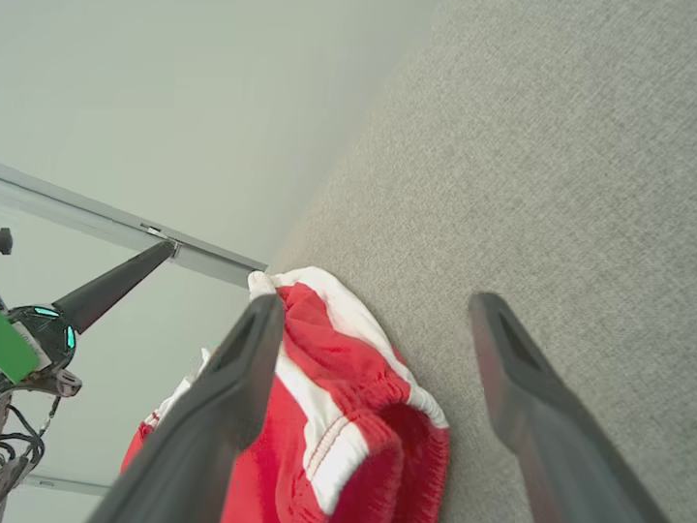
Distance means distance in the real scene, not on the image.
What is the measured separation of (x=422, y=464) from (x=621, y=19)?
0.19m

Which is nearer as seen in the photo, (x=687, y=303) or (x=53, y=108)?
(x=687, y=303)

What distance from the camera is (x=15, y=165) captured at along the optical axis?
0.75m

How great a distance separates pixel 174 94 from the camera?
2.342ft

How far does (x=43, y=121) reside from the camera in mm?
714

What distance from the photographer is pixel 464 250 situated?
0.714 ft

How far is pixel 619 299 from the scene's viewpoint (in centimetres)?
14.9

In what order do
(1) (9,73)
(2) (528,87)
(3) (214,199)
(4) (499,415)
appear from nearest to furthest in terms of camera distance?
1. (4) (499,415)
2. (2) (528,87)
3. (1) (9,73)
4. (3) (214,199)

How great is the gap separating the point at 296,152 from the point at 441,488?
67.2 centimetres

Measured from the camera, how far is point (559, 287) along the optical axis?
6.64 inches

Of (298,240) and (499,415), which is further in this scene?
(298,240)

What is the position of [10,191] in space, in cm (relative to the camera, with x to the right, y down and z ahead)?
(-53.7, -11.1, 76.7)

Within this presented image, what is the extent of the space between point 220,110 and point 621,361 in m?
0.70

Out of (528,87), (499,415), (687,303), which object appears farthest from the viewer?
(528,87)

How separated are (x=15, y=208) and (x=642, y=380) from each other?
2.996 ft

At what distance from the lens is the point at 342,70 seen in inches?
28.21

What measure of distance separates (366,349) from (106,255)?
78.8cm

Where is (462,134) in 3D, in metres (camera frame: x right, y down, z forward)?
(0.060, -0.066, 0.250)

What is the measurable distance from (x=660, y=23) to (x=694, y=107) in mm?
41

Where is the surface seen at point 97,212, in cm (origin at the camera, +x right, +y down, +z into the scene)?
(-42.3, -8.2, 81.7)

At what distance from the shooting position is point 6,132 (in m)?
0.72

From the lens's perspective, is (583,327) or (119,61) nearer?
(583,327)

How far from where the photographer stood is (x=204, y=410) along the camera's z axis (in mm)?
75
